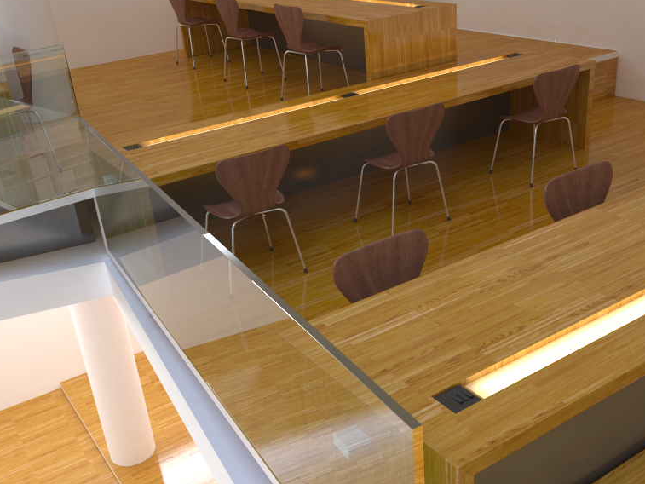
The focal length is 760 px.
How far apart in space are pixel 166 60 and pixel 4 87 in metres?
3.86

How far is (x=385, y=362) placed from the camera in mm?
2020

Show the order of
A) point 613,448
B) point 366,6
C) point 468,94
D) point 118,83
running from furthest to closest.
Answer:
point 118,83, point 366,6, point 468,94, point 613,448

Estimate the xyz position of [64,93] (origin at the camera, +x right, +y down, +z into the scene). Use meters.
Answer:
(-1.34, -0.77, 4.01)

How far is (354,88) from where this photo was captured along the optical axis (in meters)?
4.89

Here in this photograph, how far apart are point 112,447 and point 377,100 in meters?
4.37

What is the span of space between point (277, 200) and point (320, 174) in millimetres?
1251

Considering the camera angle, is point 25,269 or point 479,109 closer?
point 25,269

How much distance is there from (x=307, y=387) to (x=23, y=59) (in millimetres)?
2683

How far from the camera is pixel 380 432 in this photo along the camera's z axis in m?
1.65

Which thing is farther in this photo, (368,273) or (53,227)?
(53,227)

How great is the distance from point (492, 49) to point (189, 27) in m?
2.74

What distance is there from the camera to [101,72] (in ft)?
23.9

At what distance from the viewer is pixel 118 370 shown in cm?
669

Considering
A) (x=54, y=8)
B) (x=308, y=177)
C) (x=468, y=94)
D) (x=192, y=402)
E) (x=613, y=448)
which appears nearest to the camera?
(x=613, y=448)

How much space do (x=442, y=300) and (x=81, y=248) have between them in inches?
113

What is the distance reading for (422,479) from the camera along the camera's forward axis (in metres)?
1.58

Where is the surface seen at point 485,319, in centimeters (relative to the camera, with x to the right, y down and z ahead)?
(47, 22, 218)

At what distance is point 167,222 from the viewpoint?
290cm

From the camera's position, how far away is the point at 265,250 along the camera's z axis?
4.19 metres

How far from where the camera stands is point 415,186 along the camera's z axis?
490cm

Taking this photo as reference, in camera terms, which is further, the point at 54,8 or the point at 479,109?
the point at 54,8

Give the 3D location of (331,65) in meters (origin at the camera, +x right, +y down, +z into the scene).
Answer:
(0.08, -1.55, 6.73)
